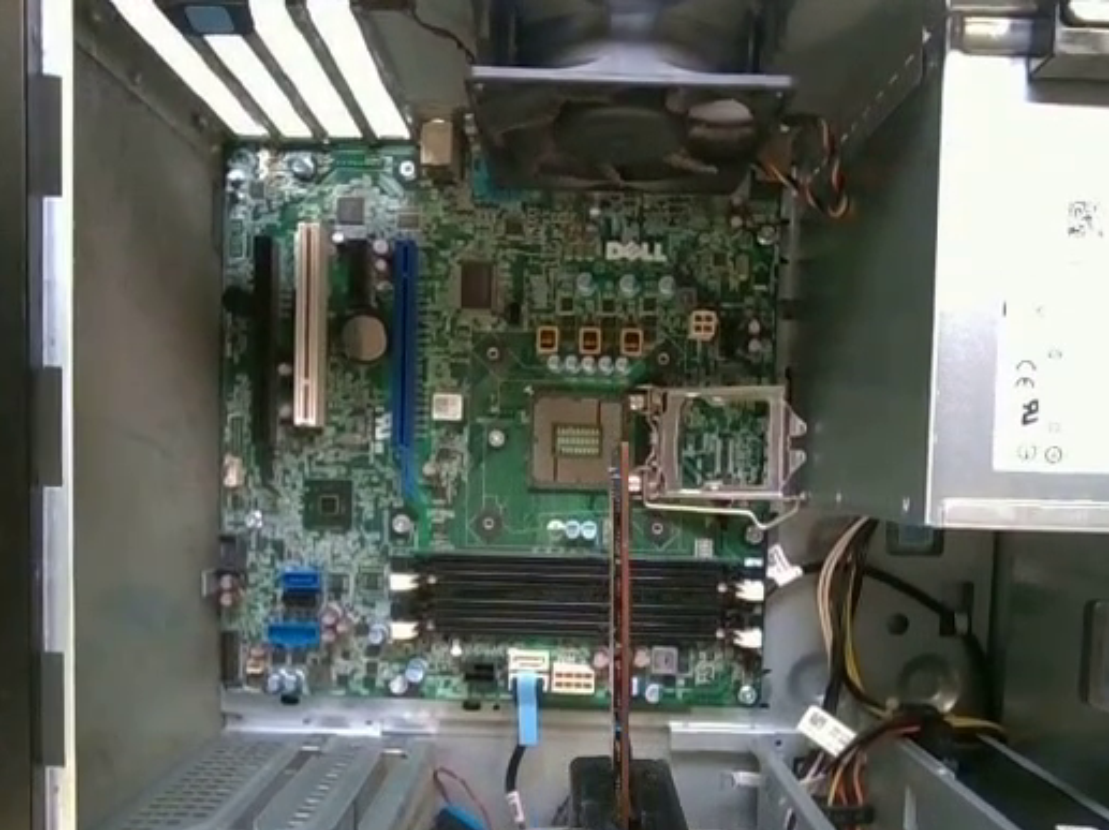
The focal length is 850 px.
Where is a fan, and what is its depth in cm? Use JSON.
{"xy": [605, 95], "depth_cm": 24.4}
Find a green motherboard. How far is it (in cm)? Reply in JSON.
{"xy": [415, 520], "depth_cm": 37.8}
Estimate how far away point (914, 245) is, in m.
0.247
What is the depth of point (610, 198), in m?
0.369
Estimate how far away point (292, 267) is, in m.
0.372
